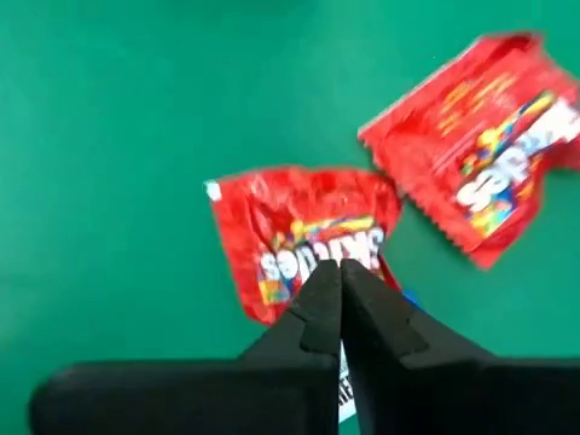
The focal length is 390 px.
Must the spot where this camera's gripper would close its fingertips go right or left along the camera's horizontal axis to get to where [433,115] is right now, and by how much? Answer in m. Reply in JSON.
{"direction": "right", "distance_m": 0.043}

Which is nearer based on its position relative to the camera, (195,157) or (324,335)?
(324,335)

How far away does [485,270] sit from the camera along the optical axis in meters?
0.155

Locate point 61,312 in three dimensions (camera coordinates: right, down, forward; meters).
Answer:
(-0.097, 0.040, 0.167)

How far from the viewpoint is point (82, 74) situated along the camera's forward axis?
17.1 cm

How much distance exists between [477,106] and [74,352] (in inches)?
7.50

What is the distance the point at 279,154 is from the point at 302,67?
0.038 m

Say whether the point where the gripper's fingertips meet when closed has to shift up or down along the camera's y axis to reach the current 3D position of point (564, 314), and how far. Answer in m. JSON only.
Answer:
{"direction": "down", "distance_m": 0.021}

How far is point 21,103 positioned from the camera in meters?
0.172

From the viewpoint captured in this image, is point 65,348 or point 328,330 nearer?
point 328,330

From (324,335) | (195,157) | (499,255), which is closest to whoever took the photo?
(324,335)

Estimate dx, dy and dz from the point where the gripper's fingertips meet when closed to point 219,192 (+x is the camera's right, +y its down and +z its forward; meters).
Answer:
(-0.041, -0.028, 0.052)

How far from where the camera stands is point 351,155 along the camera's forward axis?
161 mm

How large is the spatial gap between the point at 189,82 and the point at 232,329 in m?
0.105

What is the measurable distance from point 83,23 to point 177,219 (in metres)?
0.097

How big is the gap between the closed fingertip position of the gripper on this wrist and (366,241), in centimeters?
4.4

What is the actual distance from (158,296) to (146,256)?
0.057 feet

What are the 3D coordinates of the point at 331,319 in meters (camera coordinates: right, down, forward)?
(0.008, 0.019, 0.072)

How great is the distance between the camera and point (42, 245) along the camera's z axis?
16.9 cm

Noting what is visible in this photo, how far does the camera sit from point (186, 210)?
6.49 inches

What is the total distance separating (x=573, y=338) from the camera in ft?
0.497

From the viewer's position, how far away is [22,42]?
17.4cm

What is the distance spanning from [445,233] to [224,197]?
9.1 centimetres

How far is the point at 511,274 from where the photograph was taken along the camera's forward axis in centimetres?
15.4

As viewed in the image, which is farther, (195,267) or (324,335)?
(195,267)

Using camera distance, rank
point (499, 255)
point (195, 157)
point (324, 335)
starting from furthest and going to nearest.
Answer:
point (195, 157) > point (499, 255) > point (324, 335)

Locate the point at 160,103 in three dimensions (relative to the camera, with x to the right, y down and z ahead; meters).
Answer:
(-0.055, -0.049, 0.168)
